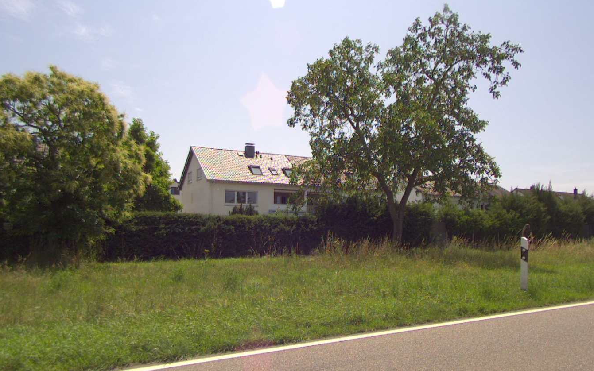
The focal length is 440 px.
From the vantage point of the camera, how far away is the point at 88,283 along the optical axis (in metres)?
8.14

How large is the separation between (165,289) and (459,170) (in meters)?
13.9

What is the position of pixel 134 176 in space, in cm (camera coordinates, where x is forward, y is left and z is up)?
(1294, 487, 25)

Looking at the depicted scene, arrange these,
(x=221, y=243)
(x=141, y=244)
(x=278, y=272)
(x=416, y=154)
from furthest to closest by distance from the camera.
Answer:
1. (x=416, y=154)
2. (x=221, y=243)
3. (x=141, y=244)
4. (x=278, y=272)

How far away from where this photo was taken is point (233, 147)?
179ft

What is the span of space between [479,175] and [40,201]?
57.1 feet

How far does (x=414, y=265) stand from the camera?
1223cm

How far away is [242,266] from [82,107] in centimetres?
575

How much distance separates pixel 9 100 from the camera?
37.6ft

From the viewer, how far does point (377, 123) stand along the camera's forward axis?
1860cm

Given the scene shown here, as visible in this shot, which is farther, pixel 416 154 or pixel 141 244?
pixel 416 154

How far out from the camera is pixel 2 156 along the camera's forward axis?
13.3 meters

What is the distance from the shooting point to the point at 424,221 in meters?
24.0

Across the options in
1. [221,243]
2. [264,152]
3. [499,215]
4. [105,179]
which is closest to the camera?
[105,179]

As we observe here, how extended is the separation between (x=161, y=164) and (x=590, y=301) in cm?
2047

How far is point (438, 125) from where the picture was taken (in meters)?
19.7

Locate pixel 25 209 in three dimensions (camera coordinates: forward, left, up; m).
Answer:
(12.90, 8.25, -0.70)

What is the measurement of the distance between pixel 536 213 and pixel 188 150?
3742cm

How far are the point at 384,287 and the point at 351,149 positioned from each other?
36.1 feet

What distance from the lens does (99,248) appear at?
1551cm

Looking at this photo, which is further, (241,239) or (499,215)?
(499,215)

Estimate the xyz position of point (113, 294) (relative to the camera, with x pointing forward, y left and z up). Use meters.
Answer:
(7.44, 3.24, -1.84)

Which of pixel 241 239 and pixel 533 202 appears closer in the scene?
pixel 241 239
